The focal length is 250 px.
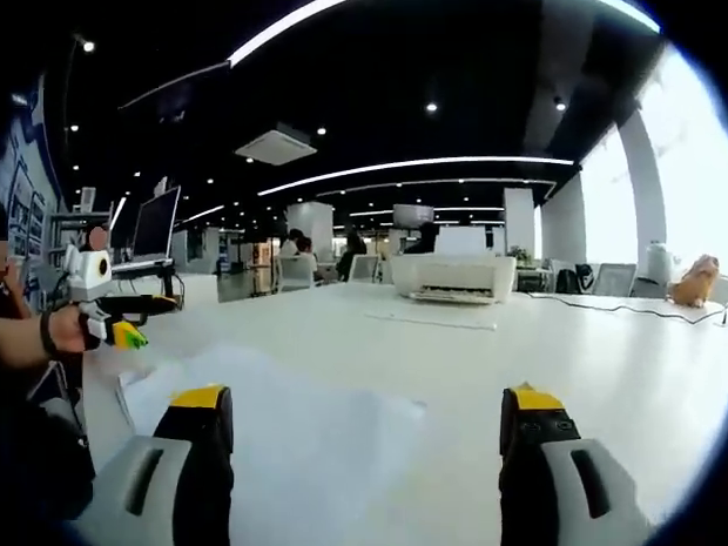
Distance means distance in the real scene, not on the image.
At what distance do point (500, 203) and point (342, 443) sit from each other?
615.2 centimetres

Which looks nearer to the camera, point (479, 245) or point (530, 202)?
point (479, 245)

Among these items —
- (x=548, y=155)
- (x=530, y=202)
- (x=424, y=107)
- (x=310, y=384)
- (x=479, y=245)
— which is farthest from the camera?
(x=530, y=202)

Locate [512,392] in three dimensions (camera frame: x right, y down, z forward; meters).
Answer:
(0.061, 0.049, 0.080)

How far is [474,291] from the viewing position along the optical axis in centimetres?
75.6

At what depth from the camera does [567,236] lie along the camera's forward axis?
3.665 metres

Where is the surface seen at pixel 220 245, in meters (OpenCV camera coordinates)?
(-3.011, -0.583, 4.548)

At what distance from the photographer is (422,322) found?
20.10 inches

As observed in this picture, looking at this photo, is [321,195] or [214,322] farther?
[321,195]

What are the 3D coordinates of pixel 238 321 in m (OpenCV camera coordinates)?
(-0.280, 0.106, 0.496)

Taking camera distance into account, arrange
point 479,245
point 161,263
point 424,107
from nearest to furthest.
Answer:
point 161,263
point 479,245
point 424,107

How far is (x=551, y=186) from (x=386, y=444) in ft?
20.184

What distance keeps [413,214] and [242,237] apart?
11.779ft

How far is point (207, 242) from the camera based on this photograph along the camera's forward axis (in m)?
4.391

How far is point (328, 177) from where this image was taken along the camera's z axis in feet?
15.371

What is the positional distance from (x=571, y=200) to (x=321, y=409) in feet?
17.706

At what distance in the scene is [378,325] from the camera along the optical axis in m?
0.489

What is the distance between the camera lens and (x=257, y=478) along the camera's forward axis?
10.6cm

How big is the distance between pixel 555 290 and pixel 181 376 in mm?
2718

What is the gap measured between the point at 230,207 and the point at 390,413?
18.661 feet

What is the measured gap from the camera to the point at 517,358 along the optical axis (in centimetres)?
28.7

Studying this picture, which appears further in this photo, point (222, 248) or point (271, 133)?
point (222, 248)

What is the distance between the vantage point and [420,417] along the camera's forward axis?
186 mm
